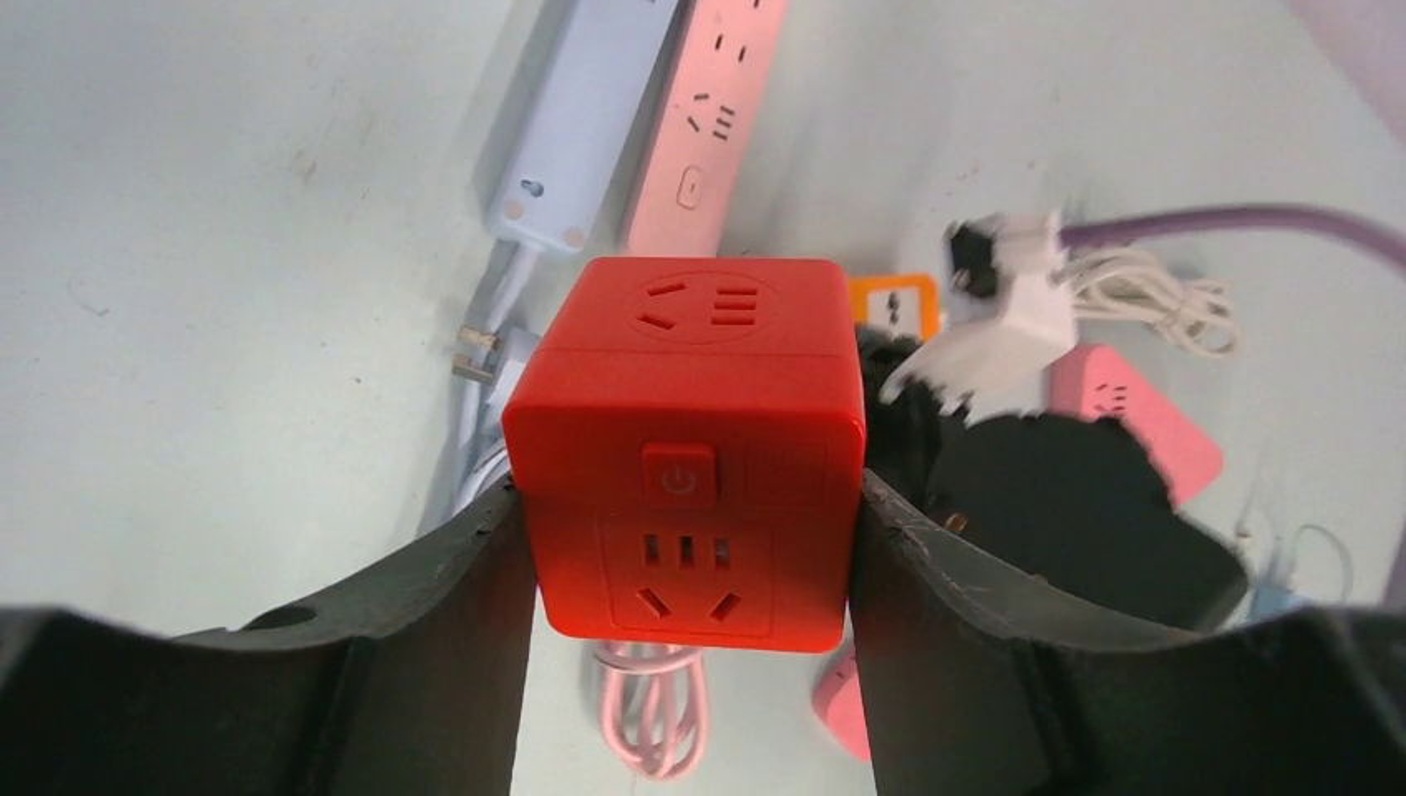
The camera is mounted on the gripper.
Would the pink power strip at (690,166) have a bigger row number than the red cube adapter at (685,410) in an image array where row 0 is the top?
no
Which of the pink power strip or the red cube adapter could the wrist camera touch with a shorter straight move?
the red cube adapter
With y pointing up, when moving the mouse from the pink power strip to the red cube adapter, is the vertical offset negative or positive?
negative
